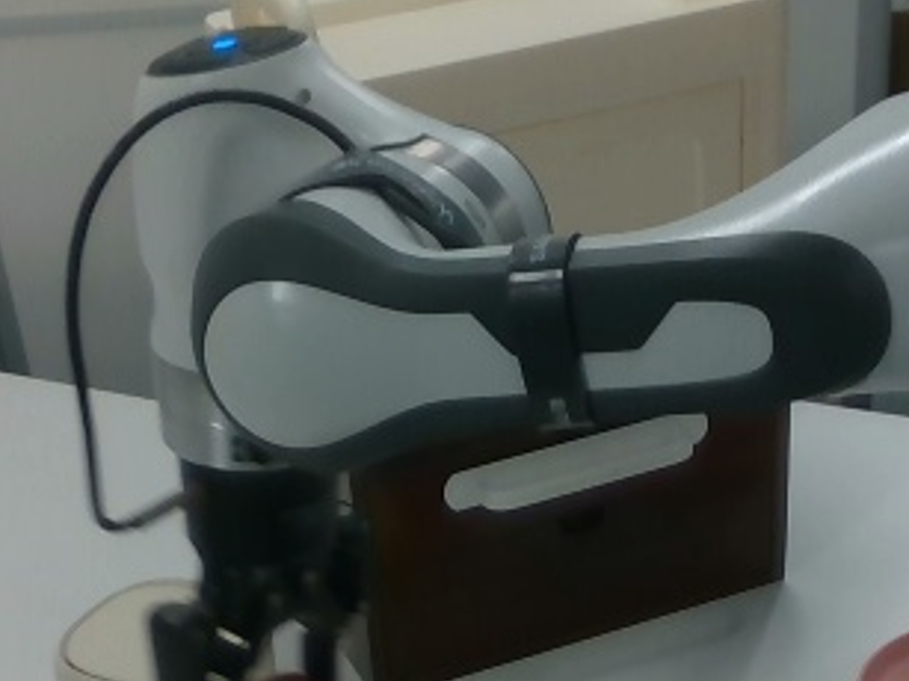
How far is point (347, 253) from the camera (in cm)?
63.9
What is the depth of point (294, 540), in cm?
83.6
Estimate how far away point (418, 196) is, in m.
0.689
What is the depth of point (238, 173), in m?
0.729
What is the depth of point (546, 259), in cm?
62.0
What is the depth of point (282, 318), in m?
0.643
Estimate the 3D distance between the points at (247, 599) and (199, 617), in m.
0.026
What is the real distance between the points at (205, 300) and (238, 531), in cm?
17.8
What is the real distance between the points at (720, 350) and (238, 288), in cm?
17.5
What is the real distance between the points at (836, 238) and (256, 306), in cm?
20.4
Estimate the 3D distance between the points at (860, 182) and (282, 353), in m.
0.208
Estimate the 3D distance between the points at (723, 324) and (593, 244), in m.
0.055
